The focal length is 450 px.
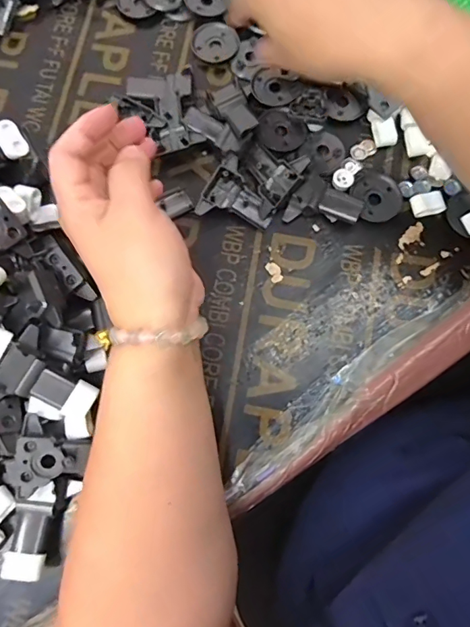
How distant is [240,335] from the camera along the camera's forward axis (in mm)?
362

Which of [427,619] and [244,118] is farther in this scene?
[244,118]

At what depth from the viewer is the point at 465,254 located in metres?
0.37

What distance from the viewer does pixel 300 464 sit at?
34.1 cm

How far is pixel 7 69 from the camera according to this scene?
41.3cm

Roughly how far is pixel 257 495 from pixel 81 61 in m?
0.41

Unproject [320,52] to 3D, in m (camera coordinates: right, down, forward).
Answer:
(0.052, -0.156, 0.265)

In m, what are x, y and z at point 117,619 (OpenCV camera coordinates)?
(-0.064, 0.167, 0.255)

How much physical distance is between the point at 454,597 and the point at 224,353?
0.687 ft

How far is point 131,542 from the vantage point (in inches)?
10.31

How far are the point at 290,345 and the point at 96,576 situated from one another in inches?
7.83

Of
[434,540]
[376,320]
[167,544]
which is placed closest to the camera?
[434,540]

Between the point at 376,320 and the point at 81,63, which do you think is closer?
the point at 376,320

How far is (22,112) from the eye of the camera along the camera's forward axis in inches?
15.91

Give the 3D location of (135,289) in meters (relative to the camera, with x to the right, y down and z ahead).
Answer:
(-0.055, -0.013, 0.252)

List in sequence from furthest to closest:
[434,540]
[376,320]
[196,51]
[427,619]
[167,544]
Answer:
[196,51], [376,320], [167,544], [434,540], [427,619]

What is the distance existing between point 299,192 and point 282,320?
107 mm

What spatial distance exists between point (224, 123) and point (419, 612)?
356 mm

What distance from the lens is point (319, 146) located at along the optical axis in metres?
0.39

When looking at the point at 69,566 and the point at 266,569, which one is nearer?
the point at 69,566

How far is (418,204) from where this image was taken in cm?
37.0

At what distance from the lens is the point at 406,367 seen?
1.126 feet

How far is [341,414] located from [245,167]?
0.718ft
